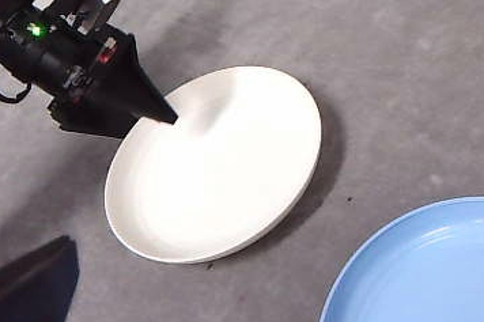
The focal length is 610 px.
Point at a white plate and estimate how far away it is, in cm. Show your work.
Pixel: (199, 186)
Endpoints: (130, 249), (298, 81)
Span in the image = √((298 − 130)² + (249 − 81)²) = 238 px
Real span ≈ 19.8 cm
Distance = focal length × real span ÷ span in the image = 610 × 19.8 ÷ 238 = 50.7 cm
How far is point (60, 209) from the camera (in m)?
0.582
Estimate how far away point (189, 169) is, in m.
0.551
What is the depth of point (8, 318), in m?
0.098
